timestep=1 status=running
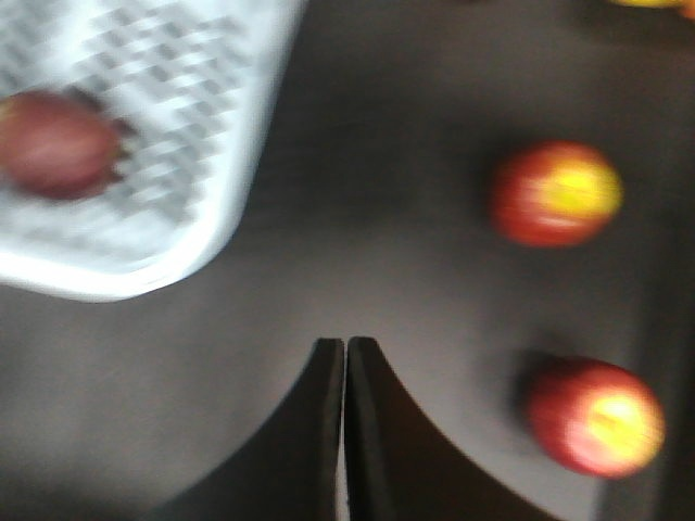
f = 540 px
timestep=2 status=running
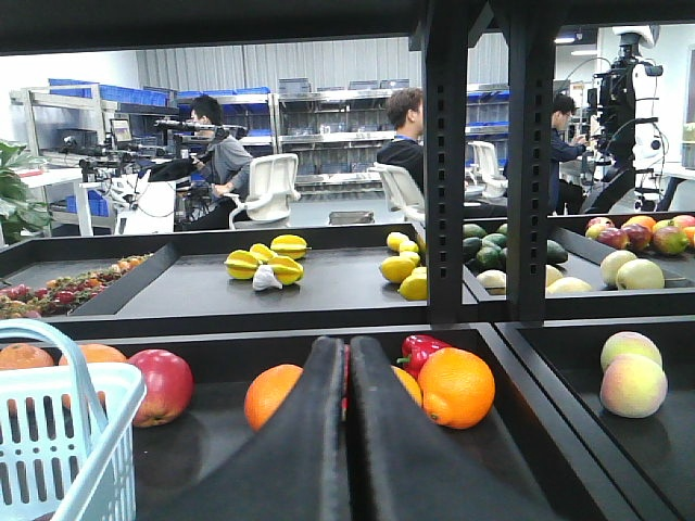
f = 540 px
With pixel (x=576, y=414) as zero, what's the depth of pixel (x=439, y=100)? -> about 196 mm
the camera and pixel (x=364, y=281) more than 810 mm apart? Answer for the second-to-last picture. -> no
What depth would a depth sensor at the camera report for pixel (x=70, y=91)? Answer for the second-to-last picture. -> about 405 mm
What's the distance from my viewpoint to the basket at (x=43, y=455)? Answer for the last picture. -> about 533 mm
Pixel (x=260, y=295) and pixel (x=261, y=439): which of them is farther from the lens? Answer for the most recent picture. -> pixel (x=260, y=295)
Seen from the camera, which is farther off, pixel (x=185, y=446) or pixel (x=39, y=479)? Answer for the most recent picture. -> pixel (x=185, y=446)
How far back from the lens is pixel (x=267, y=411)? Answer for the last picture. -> about 624 mm
